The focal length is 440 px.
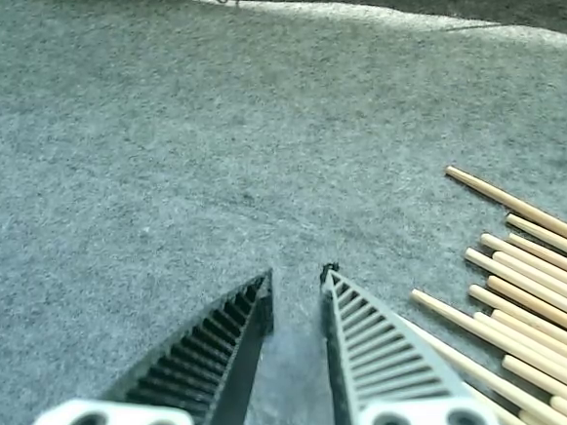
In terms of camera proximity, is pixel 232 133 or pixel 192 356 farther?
pixel 232 133

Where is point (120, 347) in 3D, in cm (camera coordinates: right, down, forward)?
(-7.7, 6.3, 20.8)

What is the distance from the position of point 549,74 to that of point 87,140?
305 millimetres

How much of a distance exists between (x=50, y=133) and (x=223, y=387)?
274 mm

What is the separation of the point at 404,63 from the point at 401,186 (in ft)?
0.359

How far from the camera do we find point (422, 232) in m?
0.227

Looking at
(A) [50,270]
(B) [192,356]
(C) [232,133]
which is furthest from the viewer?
(C) [232,133]

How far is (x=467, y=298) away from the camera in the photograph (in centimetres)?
20.4

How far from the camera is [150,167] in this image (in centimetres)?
27.5

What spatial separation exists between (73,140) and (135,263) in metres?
0.115

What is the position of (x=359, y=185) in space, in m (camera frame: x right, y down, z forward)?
(0.043, -0.015, 0.248)

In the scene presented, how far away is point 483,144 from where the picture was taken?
256 mm

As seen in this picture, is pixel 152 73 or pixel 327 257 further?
pixel 152 73

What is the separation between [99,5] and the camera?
0.399m

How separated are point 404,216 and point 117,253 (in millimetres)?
155

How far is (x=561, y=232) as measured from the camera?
21.4 centimetres

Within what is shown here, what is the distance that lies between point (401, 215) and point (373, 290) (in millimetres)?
47

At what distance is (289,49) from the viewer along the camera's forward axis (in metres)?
0.331

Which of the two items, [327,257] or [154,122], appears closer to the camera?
[327,257]

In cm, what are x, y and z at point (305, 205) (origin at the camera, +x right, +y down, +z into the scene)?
(1.3, -0.4, 24.5)

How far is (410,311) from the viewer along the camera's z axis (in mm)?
203

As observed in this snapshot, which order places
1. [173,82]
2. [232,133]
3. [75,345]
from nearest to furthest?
[75,345] → [232,133] → [173,82]

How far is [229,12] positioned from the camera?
0.371m
